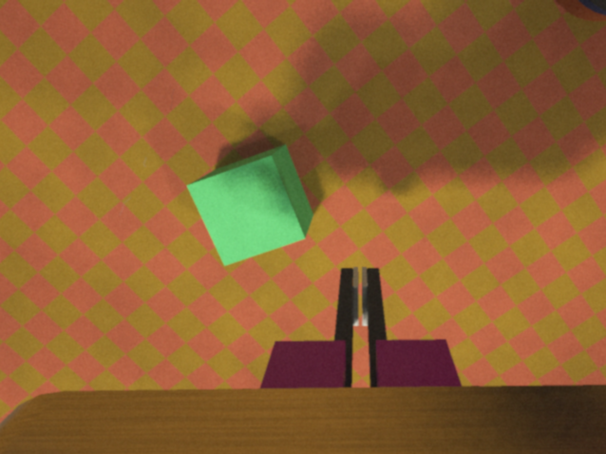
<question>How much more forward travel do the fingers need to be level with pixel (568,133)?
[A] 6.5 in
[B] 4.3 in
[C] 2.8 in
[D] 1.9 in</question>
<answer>C</answer>
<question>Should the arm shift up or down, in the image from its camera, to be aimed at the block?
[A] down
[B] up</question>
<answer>B</answer>
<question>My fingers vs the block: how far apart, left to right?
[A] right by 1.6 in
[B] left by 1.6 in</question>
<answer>B</answer>
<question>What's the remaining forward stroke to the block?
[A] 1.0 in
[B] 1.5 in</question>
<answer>B</answer>
